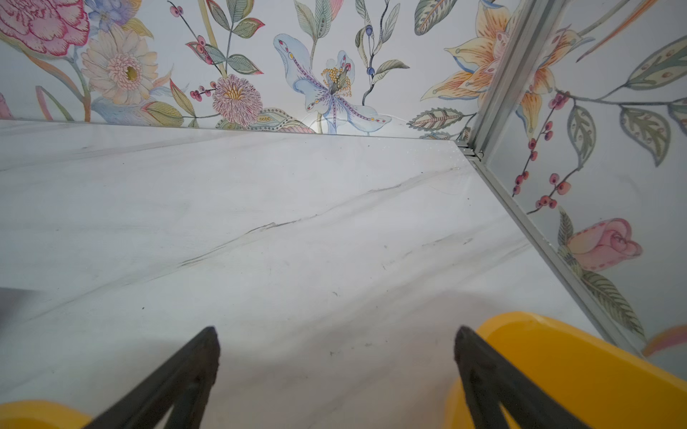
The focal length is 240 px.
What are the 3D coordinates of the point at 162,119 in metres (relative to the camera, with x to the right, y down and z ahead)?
(-0.335, -0.152, 0.466)

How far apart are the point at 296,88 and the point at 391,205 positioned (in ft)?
0.93

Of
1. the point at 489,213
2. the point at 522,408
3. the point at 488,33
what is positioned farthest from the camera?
the point at 488,33

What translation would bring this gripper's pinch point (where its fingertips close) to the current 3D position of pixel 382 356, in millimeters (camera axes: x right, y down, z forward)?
(36, 55, 82)

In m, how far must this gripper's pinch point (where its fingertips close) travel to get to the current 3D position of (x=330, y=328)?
0.10

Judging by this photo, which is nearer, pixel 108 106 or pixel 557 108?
pixel 557 108

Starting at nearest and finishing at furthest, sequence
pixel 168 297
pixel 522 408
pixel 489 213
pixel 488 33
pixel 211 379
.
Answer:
pixel 522 408 < pixel 211 379 < pixel 168 297 < pixel 489 213 < pixel 488 33

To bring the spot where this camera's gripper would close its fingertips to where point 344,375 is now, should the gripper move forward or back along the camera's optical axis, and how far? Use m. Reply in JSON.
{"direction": "forward", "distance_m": 0.072}

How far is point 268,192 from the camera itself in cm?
30.8

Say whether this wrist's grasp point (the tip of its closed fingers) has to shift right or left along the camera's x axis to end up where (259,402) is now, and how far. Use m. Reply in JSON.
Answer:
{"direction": "left", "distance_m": 0.047}

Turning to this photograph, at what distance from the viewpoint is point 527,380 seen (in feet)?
0.22

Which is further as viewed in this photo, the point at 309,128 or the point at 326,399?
the point at 309,128

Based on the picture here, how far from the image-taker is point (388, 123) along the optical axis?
0.47 metres

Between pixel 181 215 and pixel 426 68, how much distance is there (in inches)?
16.90

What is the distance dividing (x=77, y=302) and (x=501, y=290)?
361 mm

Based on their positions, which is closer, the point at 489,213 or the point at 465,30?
the point at 489,213

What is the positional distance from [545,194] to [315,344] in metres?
0.37

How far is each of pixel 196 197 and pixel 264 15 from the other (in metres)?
0.29

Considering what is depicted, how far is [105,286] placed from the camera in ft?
0.67

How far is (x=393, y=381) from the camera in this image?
0.17 meters

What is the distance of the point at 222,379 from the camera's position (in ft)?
0.53

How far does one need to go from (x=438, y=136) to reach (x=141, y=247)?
1.625 ft

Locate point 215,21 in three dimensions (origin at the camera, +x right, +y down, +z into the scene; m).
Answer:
(-0.190, -0.272, 0.384)

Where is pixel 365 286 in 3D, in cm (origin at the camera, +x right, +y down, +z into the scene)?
(2.7, 7.0, 21.7)

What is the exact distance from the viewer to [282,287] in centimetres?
21.2

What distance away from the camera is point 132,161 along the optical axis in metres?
0.34

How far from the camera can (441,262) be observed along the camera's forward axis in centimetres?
24.0
